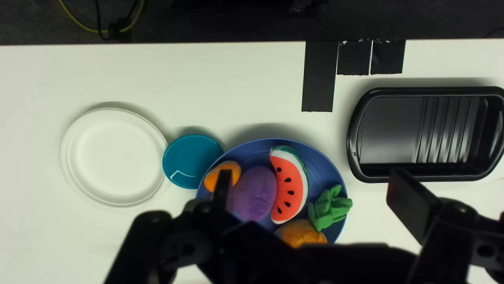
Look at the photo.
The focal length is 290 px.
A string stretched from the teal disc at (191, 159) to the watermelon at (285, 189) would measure 16 cm.
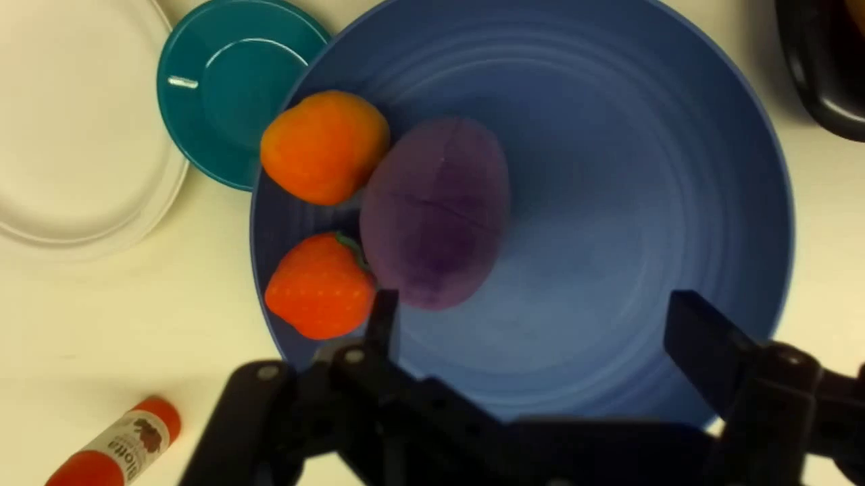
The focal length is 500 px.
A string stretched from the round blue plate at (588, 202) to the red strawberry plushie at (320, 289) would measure 14 cm.
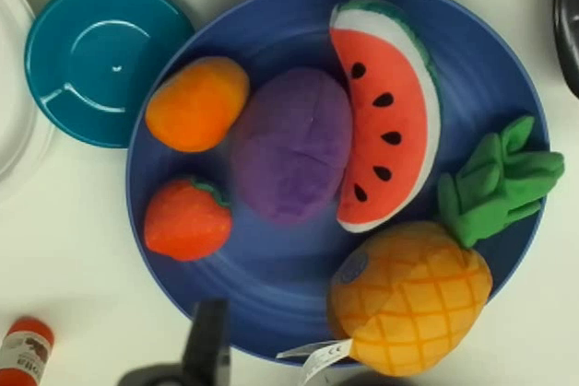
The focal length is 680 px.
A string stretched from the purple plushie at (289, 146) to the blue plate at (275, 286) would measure 14 cm.
